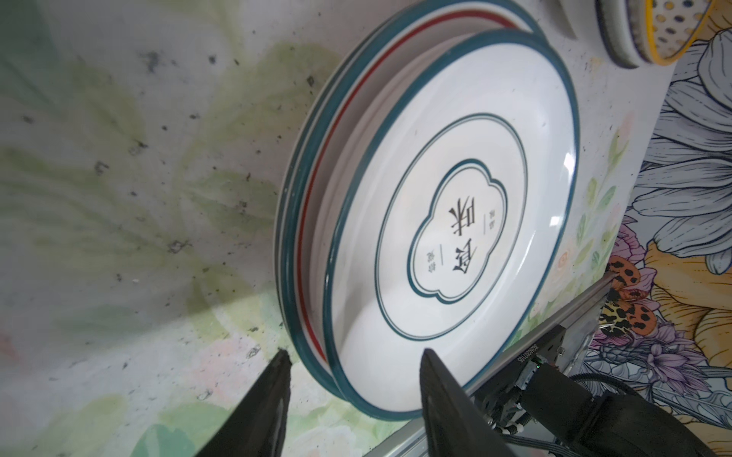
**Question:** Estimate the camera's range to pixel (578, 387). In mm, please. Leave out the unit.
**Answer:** 297

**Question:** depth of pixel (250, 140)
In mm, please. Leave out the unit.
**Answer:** 100

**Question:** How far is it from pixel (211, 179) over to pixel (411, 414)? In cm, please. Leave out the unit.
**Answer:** 14.5

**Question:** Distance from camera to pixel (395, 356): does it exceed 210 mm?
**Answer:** no

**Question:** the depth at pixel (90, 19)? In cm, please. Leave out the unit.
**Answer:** 7.1

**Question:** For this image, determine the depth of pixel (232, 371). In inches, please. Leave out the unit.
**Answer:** 4.8

